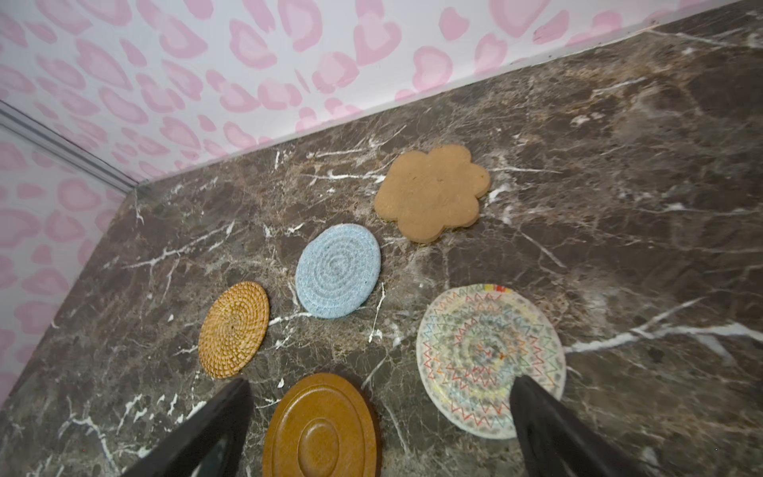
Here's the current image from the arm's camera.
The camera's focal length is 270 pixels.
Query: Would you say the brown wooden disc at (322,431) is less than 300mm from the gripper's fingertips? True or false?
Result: True
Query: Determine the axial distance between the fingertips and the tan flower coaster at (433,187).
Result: 224mm
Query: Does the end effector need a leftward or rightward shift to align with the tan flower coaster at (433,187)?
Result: Right
